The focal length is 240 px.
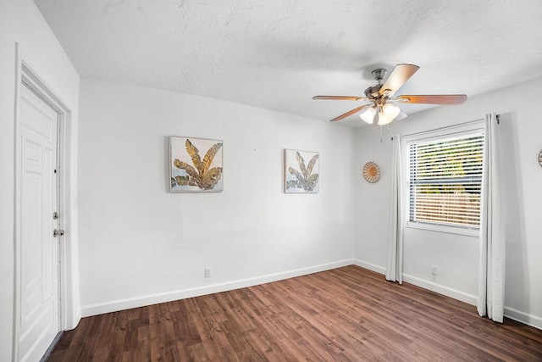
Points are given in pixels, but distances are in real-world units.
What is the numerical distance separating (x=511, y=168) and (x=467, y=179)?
1.44 ft

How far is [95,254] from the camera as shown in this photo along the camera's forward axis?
2506mm

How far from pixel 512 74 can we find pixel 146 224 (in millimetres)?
4026

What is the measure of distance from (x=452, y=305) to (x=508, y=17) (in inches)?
112

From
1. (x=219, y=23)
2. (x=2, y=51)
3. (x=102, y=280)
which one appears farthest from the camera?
(x=102, y=280)

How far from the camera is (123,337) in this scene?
2.14 m

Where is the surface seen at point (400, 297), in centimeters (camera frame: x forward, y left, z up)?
(303, -160, -144)

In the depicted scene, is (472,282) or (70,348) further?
(472,282)

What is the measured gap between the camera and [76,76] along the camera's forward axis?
2371 millimetres

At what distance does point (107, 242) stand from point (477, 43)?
148 inches

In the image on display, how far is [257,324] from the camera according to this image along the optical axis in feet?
7.82

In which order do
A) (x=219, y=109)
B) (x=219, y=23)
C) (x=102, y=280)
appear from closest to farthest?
(x=219, y=23), (x=102, y=280), (x=219, y=109)

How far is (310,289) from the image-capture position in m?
3.23

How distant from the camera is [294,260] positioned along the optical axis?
12.2ft

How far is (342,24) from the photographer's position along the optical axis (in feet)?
5.46

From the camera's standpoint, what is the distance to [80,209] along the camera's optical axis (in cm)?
246

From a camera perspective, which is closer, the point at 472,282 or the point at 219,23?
the point at 219,23

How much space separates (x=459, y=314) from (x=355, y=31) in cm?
299

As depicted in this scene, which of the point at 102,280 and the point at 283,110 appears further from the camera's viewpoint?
the point at 283,110

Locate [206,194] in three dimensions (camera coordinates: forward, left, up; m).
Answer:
(3.07, 0.82, -0.17)

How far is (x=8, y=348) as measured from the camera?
4.03 ft

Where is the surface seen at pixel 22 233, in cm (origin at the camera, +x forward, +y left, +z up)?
(162, 166, -35)

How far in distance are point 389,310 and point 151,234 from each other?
9.10 feet
